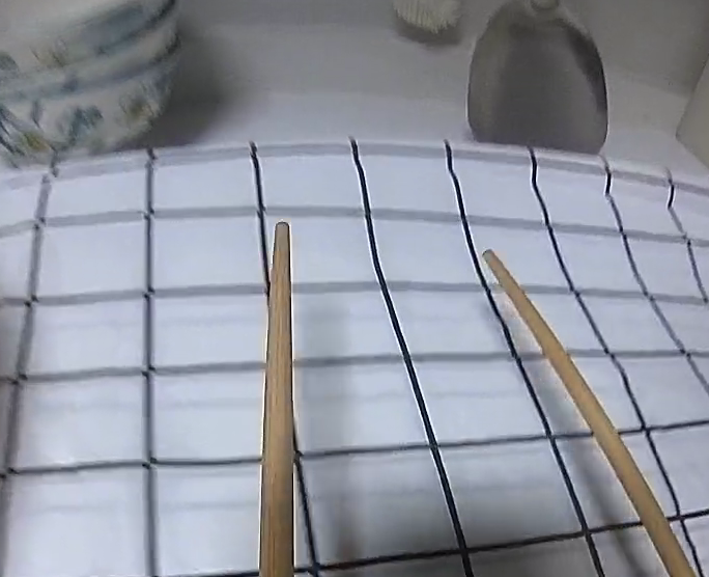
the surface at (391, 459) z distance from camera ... 20.3 centimetres
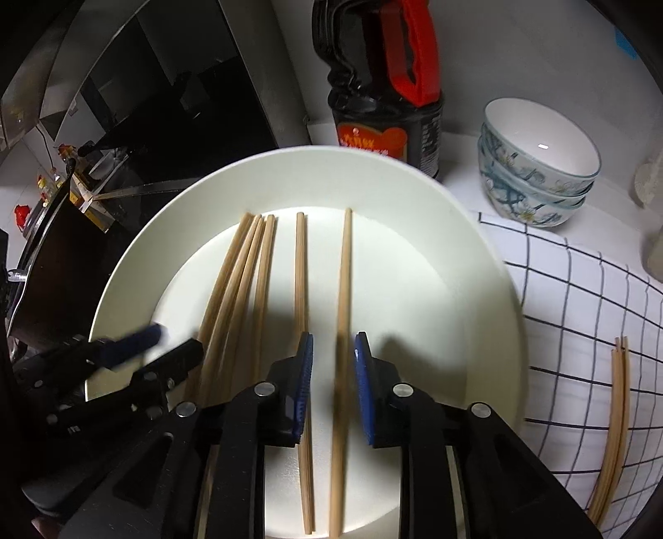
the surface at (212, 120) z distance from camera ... 22.7 centimetres
